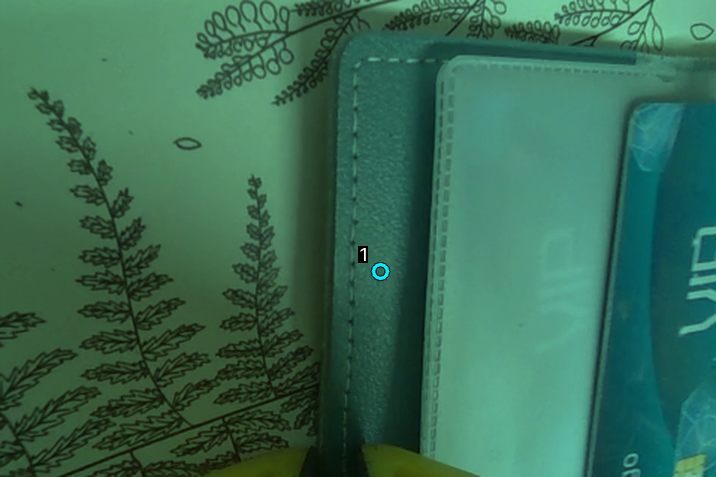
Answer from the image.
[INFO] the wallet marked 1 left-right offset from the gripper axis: Right by 0.3 inches
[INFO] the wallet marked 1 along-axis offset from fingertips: 0.3 inches
